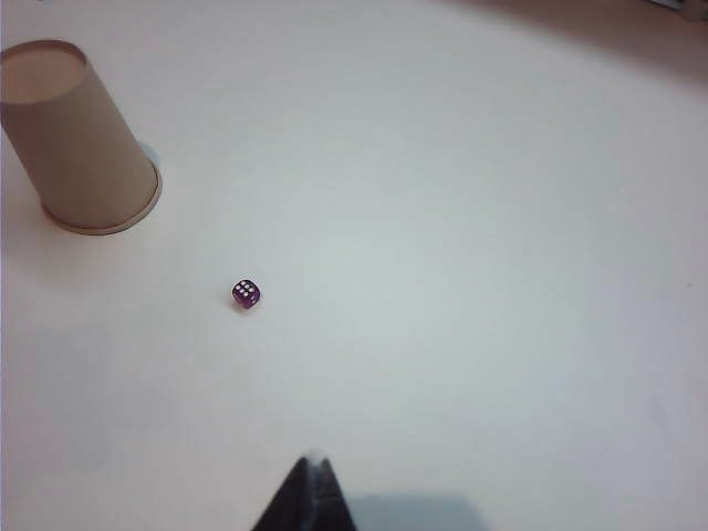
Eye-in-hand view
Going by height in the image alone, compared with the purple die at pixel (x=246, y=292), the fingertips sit lower.
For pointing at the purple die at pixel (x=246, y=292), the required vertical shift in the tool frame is down.
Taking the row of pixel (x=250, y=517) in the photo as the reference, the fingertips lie above it.
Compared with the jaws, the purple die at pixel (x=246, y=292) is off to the left.
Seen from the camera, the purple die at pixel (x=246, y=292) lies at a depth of 290 mm.
